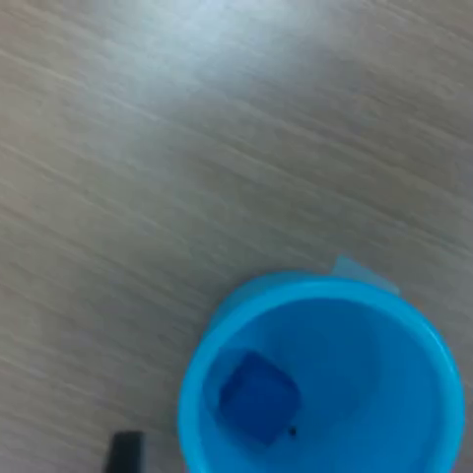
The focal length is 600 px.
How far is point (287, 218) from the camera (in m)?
0.279
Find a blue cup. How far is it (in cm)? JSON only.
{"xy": [384, 393], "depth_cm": 26.1}
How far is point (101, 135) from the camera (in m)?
0.275
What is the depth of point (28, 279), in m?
0.283
